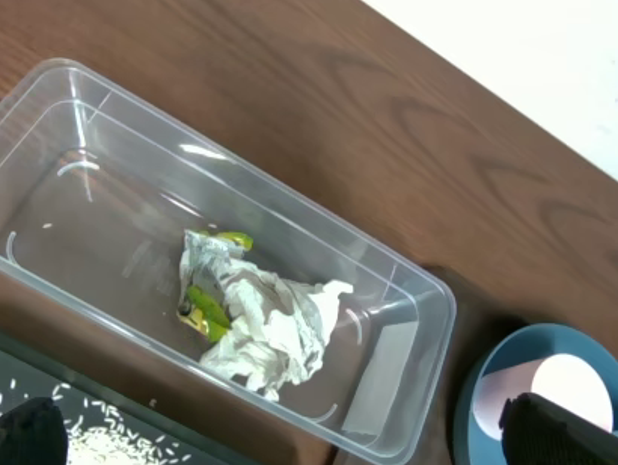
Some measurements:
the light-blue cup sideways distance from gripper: 235 mm right
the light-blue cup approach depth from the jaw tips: 289 mm
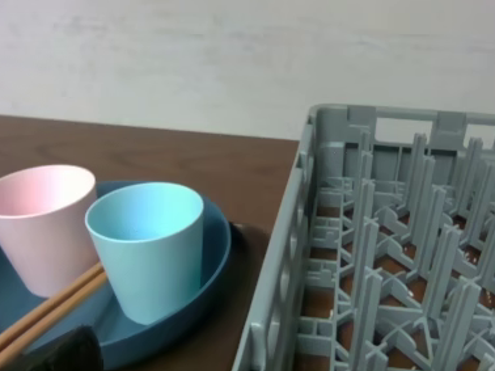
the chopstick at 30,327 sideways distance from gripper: 157 mm left
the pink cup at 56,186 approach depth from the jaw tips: 232 mm
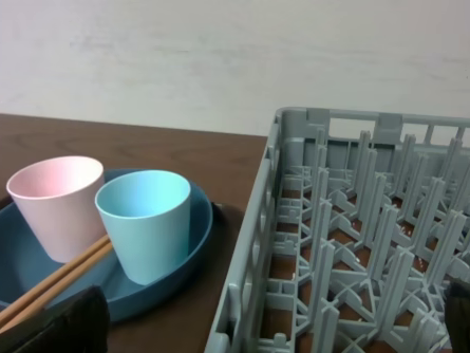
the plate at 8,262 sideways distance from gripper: 235 mm left
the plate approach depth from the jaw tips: 176 mm
